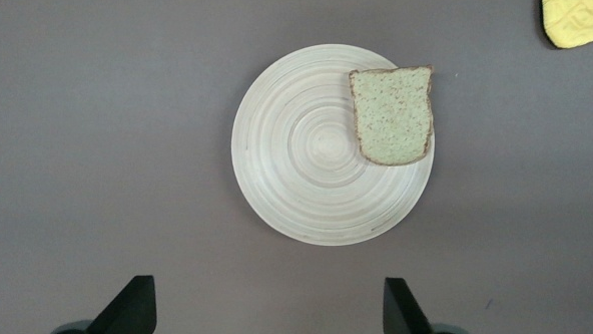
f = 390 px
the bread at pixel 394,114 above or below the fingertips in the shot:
Above.
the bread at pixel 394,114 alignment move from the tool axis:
16 centimeters to the right and 8 centimeters up.
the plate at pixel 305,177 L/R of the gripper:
Right.
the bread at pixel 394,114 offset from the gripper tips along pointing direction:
41 centimeters.
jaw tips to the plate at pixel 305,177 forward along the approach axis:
45 centimeters.
